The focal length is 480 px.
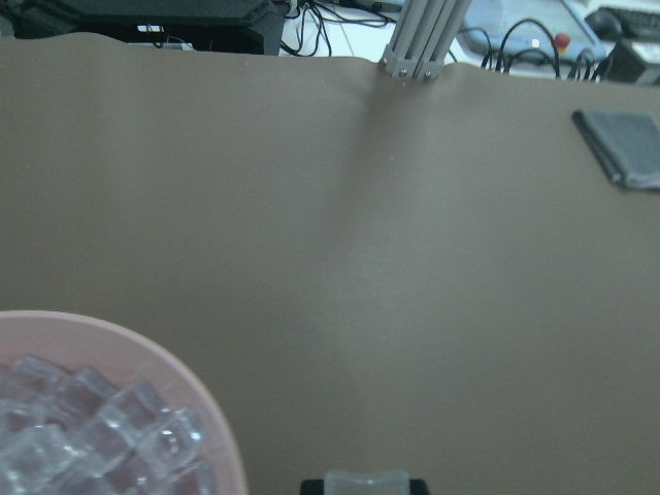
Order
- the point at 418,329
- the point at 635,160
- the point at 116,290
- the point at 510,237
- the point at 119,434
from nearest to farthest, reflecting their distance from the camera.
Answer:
the point at 119,434, the point at 116,290, the point at 418,329, the point at 510,237, the point at 635,160

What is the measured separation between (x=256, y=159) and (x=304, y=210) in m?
0.070

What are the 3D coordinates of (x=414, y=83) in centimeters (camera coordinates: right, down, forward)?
(10.0, -20.0, 57.5)

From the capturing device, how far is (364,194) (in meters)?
0.451

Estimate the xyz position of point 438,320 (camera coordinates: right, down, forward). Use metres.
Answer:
(0.088, 0.057, 0.391)

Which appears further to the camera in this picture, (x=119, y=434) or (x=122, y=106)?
(x=122, y=106)

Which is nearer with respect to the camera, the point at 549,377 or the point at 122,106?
the point at 549,377

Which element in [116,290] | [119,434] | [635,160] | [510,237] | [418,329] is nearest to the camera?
[119,434]

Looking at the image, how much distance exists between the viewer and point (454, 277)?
1.379 feet

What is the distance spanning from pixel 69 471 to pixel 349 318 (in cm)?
21.2

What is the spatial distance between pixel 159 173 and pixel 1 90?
0.525ft

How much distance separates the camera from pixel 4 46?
1.453 ft

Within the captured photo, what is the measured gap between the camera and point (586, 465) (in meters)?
0.352

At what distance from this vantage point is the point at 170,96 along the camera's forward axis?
0.460 meters

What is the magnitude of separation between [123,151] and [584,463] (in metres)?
0.440

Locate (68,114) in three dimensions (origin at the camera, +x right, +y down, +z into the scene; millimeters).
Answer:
(-228, -118, 416)

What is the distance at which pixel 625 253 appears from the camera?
1.632ft

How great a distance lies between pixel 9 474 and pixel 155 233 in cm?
20.0

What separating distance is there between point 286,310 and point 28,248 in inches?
7.38

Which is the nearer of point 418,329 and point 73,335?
point 73,335

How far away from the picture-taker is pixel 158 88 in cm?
46.2

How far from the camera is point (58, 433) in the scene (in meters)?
0.212

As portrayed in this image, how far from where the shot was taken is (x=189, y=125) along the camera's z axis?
44.4cm
